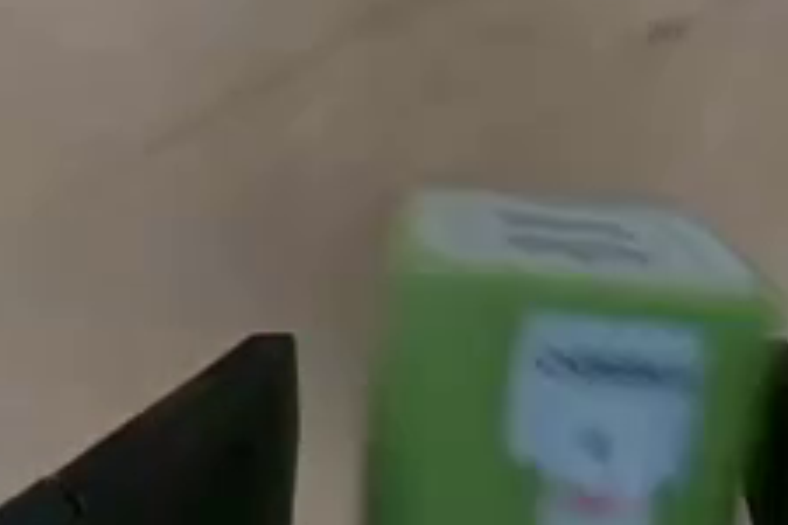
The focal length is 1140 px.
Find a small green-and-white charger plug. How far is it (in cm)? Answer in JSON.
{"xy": [562, 460], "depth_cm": 8.3}
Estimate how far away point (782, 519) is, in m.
0.085
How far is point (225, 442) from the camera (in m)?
0.078
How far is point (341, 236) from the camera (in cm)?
10.9
